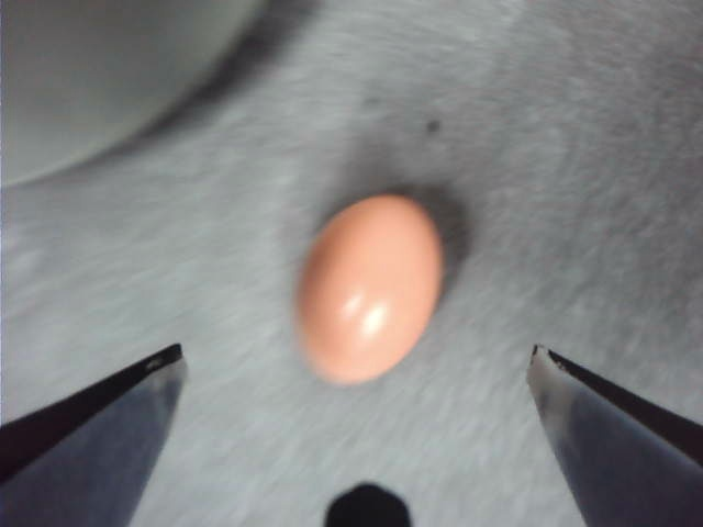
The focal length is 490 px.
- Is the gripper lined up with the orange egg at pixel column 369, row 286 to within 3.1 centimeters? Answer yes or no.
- yes
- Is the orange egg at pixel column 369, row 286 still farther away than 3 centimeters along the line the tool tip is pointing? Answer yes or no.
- no
